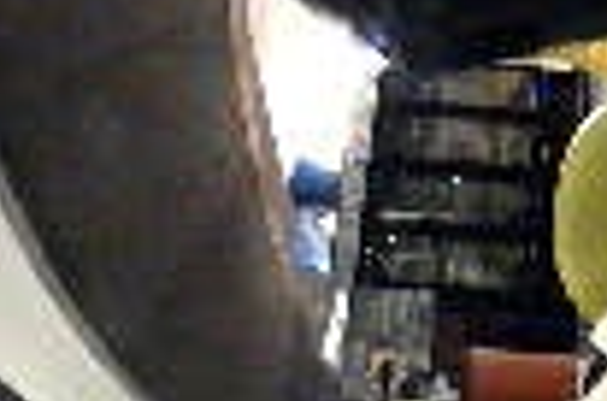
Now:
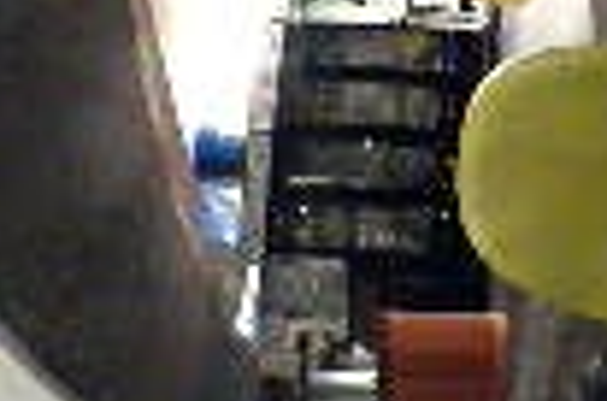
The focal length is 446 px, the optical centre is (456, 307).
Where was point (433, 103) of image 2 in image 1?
[527, 141]
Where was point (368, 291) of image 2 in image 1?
[454, 326]
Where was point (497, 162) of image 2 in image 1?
[593, 212]
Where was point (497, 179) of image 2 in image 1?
[592, 229]
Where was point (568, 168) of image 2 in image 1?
out of view
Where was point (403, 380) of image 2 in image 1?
out of view
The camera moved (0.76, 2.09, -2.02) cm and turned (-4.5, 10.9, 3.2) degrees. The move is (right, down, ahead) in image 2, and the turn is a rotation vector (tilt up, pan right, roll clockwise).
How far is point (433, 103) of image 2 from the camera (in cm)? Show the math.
Same point in image 1: (527, 141)
Lens distortion: too large to triangulate
Depth ≈ 332.6 cm
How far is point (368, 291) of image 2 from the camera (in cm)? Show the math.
Same point in image 1: (454, 326)
Lens distortion: small
Corrected for the turn = (454, 326) rotated by (4.5, -10.9, -3.2) degrees = (368, 293)
Disparity in y = 293 - 291 = 2 px, too small to triangulate
Depth ≈ 357.5 cm
